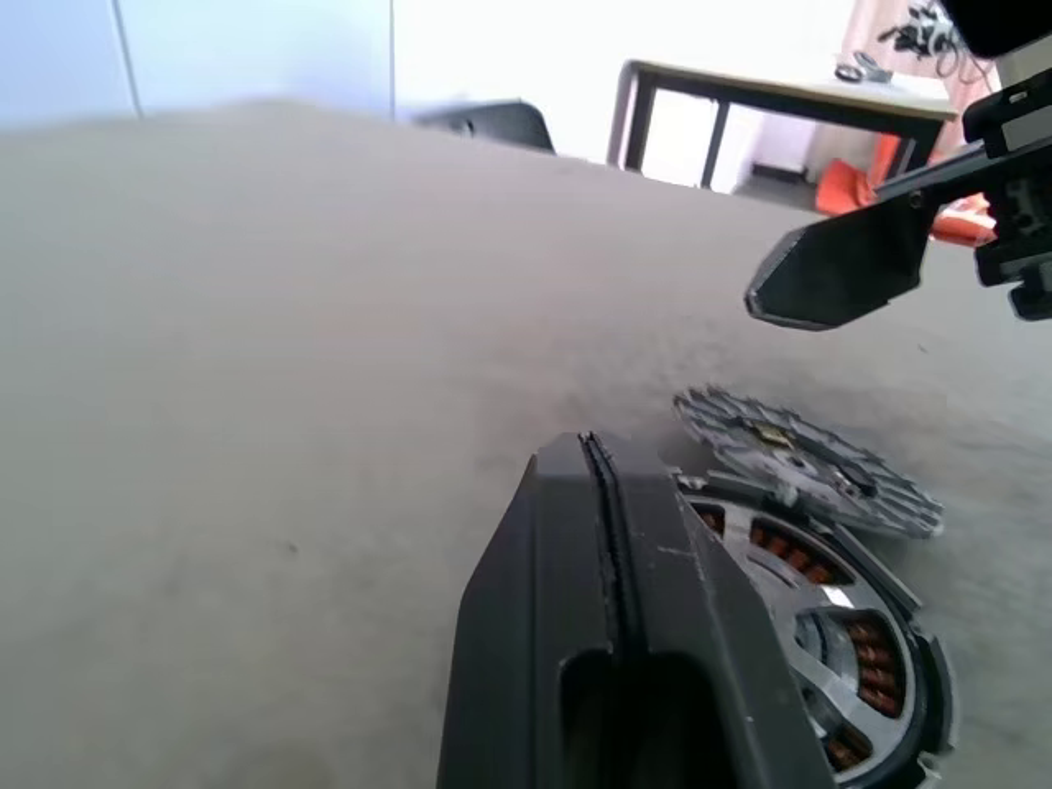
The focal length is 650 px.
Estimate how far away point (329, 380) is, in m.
0.256
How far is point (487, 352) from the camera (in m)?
0.290
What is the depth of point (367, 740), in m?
0.139
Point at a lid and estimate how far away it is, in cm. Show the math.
Location: (819, 475)
Edges: (676, 399), (936, 534)
Span in the image = √((936 - 676)² + (534 - 399)²) = 293 px
True span ≈ 9.2 cm
Distance from the camera = focal length × true span / span in the image = 650 × 9.2 / 293 = 20.4 cm
